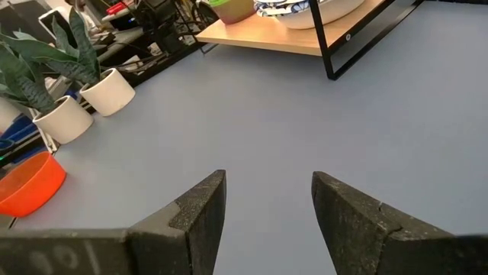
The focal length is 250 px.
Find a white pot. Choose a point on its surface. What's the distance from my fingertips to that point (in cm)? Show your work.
Where the fingertips would meet: pixel (270, 180), depth ≈ 10.9 cm
White pot: pixel (110, 95), depth ≈ 54.9 cm
Forward = object depth - fingertip depth = 54.9 - 10.9 = 44.0 cm
Right of the fingertips ≈ -31.4 cm
Down from the fingertips ≈ -11.5 cm
Total distance = √(forward² + right² + down²) = √(44.0² + (-31.4)² + (-11.5)²) = 55.3 cm
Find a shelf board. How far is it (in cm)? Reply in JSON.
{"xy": [260, 33], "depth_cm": 41.7}
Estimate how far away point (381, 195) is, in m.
0.184
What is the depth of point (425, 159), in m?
0.190
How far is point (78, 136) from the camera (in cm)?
56.4
